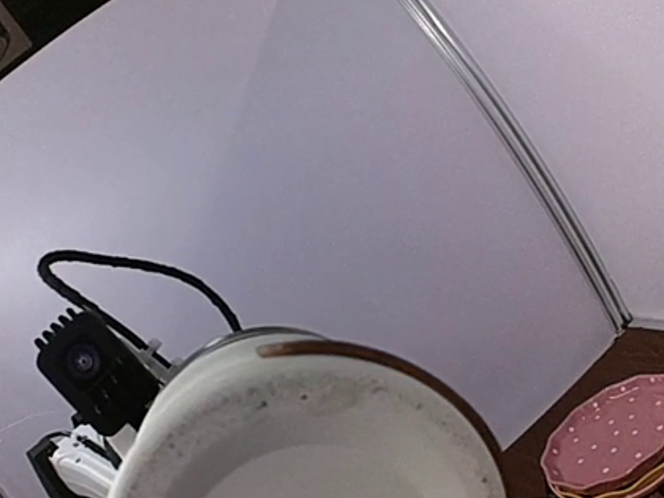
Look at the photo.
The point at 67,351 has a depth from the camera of 19.9 centimeters.
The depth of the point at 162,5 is 75.0 centimeters.
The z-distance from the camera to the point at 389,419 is 7.5 centimeters.
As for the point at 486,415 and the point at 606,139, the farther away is the point at 486,415.
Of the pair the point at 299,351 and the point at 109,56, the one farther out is the point at 109,56.
